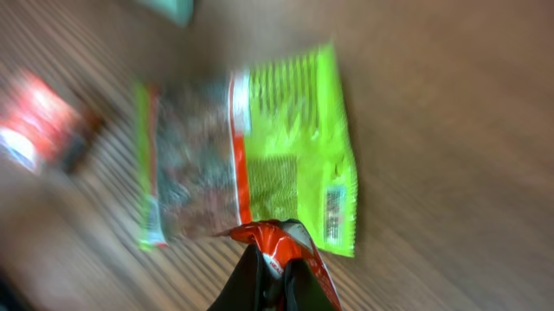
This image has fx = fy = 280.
Pixel (393,77) to pixel (88,48), how far (cm)? Answer in JSON.
Answer: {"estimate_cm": 27.9}
Pixel (170,170) to pixel (402,167), how far (cm)? Answer in JSON.
Answer: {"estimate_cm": 17.7}
Pixel (218,113) to pixel (402,208), how far (cm)? Answer in JSON.
Answer: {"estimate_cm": 15.6}
I'm trying to figure out how much farther back pixel (88,48) is than pixel (393,77). Any idea (cm)? Answer in JSON.
Answer: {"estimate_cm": 5.5}
